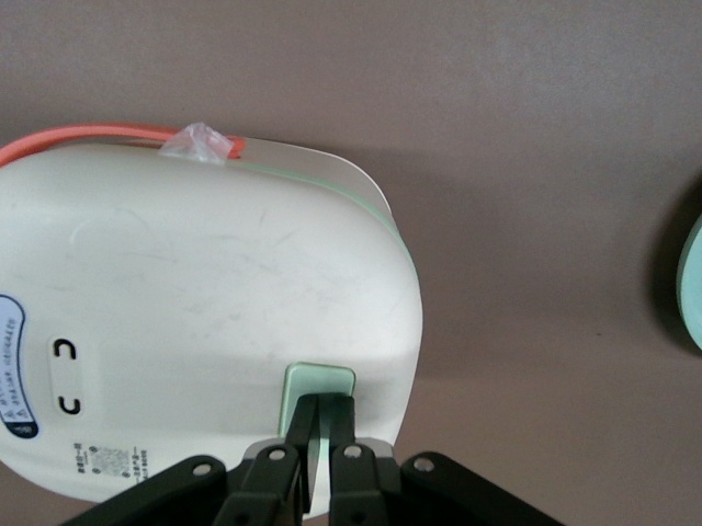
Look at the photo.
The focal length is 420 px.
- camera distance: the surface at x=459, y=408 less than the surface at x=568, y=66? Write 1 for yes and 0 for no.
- 0
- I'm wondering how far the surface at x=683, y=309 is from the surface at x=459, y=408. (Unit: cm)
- ~19.5 centimeters
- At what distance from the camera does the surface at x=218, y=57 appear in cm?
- ~28.5 centimeters
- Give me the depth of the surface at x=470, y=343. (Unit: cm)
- ~36.0 centimeters
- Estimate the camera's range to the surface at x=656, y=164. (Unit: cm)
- ~30.4 centimeters
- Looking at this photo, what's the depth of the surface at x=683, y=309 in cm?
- ~31.8 centimeters
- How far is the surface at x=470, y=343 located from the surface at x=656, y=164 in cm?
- ~19.3 centimeters
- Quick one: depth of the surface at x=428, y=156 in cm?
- ~30.5 centimeters
